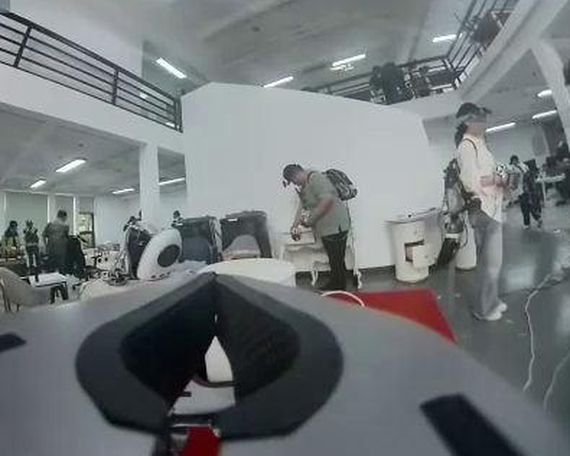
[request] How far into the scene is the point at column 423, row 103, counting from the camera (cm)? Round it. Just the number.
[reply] 357
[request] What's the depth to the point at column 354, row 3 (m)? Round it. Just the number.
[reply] 3.36
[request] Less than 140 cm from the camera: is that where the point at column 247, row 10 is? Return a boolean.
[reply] false
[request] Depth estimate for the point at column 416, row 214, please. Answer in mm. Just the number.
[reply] 2596
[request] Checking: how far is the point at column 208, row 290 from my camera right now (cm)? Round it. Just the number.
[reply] 10
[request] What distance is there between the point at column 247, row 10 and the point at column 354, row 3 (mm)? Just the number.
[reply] 2489
